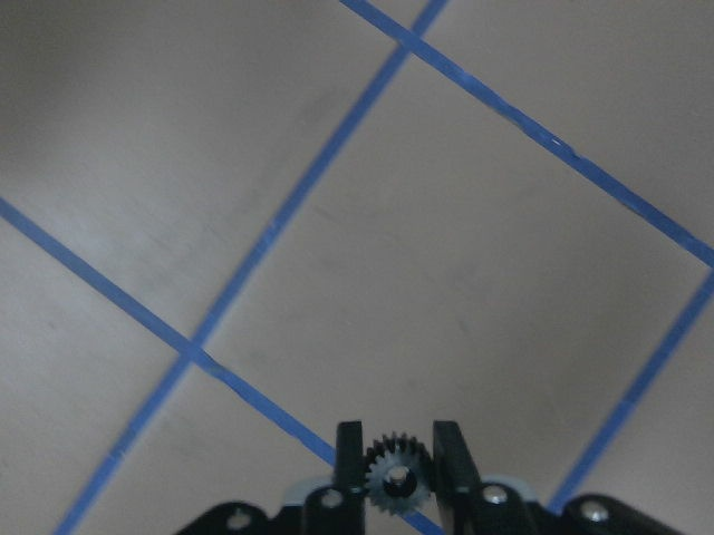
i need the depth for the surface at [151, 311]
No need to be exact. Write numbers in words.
thirty-one centimetres
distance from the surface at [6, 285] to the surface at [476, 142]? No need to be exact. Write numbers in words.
thirty centimetres
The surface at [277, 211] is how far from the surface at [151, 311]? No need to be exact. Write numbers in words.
ten centimetres
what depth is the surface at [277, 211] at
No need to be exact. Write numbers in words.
thirty-one centimetres
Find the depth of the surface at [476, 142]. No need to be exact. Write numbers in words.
thirty centimetres
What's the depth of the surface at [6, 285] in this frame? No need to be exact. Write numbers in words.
thirty-two centimetres
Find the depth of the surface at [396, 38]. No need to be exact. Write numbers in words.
thirty centimetres
